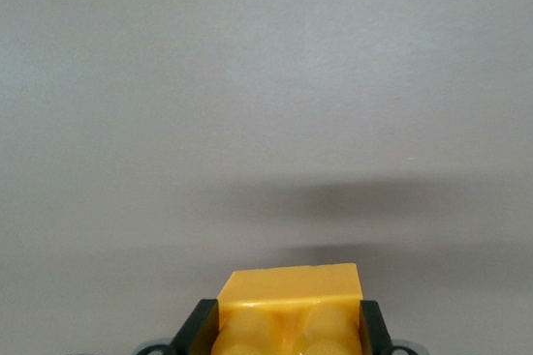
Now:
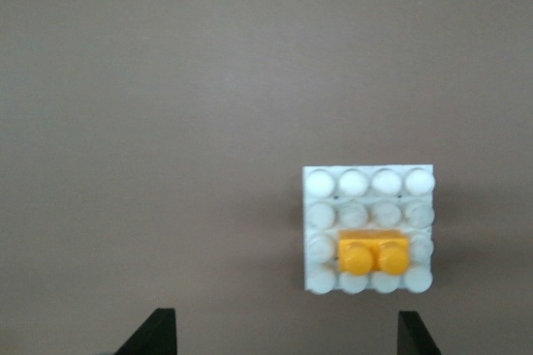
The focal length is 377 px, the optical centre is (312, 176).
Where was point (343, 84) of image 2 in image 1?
out of view
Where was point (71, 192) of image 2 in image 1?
[333, 150]
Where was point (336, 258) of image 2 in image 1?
out of view
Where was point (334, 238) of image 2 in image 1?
out of view
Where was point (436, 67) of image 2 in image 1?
out of view
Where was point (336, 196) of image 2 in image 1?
out of view
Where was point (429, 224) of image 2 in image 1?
out of view
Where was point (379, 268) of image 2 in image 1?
out of view
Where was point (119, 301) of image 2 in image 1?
[385, 299]
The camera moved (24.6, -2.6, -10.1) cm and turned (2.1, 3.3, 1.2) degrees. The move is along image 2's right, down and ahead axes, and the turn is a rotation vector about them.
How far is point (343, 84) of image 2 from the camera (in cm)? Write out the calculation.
Same point in image 1: out of view, so can't triangulate
Depth by eye ≈ 36.3 cm
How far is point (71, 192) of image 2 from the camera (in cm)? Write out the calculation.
Same point in image 1: (333, 150)
Lens distortion: small
Corrected for the turn = (333, 150) rotated by (-2.1, -3.3, -1.2) degrees = (311, 164)
Disparity in x = 311 − 71 = 240 px
Pixels from centre = 311 − 312 = -1 px
Depth = (focal length × move right − pixels from centre × move ahead) ÷ disparity = (377 × 24.6 − (-1) × (-10.1)) ÷ 240 = (9274.2 − 10.1) ÷ 240 = 9264.1 ÷ 240 = 38.6 cm
